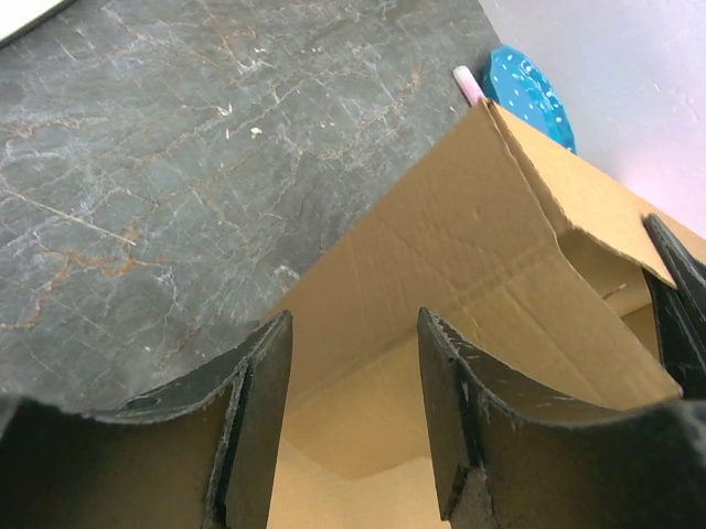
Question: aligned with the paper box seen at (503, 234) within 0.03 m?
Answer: Nope

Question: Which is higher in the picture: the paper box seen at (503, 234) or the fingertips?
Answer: The paper box seen at (503, 234)

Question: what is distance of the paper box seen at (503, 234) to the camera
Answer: Approx. 0.136 m

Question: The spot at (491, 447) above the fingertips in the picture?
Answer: Nope

